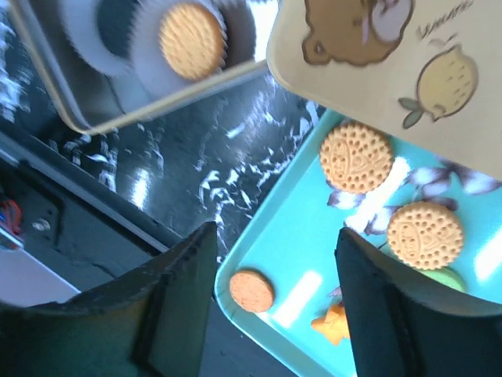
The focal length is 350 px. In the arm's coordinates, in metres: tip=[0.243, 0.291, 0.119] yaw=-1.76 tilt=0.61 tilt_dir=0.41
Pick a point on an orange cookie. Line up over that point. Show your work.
Orange cookie: pixel (424, 231)
Spot straight below the gripper: (330, 164)
Offset right in the image ≈ 0.064 m
Offset up in the image ≈ -0.038 m
Image right, in the arm's axes = (cos(yaw), sin(yaw)) = (cos(-1.76), sin(-1.76)) = (-0.188, -0.982)
Image up, in the arm's axes = (-sin(yaw), cos(yaw)) = (0.982, -0.188)
Move = offset right × image right + offset up × image up = 0.064 × (-0.188, -0.982) + (-0.038) × (0.982, -0.188) = (-0.049, -0.056) m
New position = tip + move = (0.243, 0.291) + (-0.049, -0.056) = (0.194, 0.235) m
Distance to move = √((-0.049)² + (-0.056)²) = 0.074 m
Already lined up (within 0.02 m)? 0.074 ≥ 0.02, so no
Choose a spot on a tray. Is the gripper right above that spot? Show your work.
Tray: pixel (287, 242)
Spot straight below the gripper: (330, 164)
Offset right in the image ≈ -0.036 m
Offset up in the image ≈ -0.075 m
Image right, in the arm's axes = (cos(yaw), sin(yaw)) = (cos(-1.76), sin(-1.76)) = (-0.188, -0.982)
Image up, in the arm's axes = (-sin(yaw), cos(yaw)) = (0.982, -0.188)
Move = offset right × image right + offset up × image up = -0.036 × (-0.188, -0.982) + (-0.075) × (0.982, -0.188) = (-0.067, 0.049) m
New position = tip + move = (0.243, 0.291) + (-0.067, 0.049) = (0.176, 0.340) m
Distance to move = √((-0.067)² + 0.049²) = 0.083 m
Lined up (within 0.02 m)? 0.083 ≥ 0.02, so no
